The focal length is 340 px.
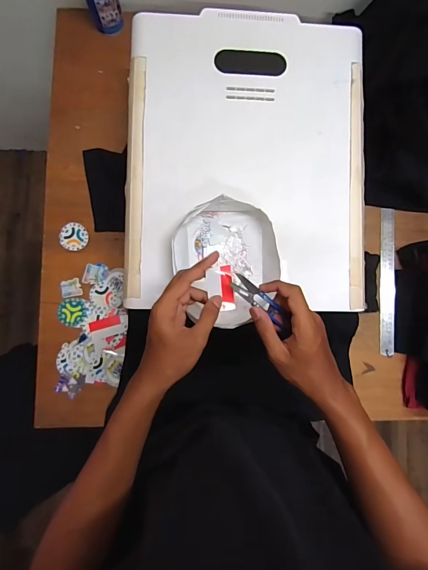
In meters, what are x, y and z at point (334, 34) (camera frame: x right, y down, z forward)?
(0.211, -0.439, 0.584)

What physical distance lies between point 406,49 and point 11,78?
5.377 feet

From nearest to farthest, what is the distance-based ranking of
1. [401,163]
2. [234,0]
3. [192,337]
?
[192,337] < [401,163] < [234,0]

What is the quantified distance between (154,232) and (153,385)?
268 mm

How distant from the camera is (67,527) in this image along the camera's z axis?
354mm

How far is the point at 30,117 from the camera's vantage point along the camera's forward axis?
1633 millimetres

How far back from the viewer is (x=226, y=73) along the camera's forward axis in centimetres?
57.6

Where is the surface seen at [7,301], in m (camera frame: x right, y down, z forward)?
(-0.887, 0.069, 1.502)

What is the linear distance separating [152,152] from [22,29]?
143.3cm

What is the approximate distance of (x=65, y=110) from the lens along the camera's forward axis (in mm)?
744

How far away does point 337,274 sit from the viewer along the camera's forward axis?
0.563m

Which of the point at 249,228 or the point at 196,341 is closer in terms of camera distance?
the point at 196,341

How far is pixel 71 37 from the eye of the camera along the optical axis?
76.3 cm

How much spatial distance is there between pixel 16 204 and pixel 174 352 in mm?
1503

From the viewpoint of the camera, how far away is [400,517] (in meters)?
0.361

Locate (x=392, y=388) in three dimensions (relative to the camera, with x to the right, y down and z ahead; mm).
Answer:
(384, 223, 715)

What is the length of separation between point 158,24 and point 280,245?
0.425 metres

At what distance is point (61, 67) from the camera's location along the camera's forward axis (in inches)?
29.77

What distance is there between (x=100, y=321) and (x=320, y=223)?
466mm

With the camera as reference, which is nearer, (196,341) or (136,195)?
(196,341)

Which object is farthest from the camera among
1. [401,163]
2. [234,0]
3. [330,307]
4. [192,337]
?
[234,0]

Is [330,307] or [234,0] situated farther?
[234,0]

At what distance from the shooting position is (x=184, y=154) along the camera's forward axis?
1.869 feet
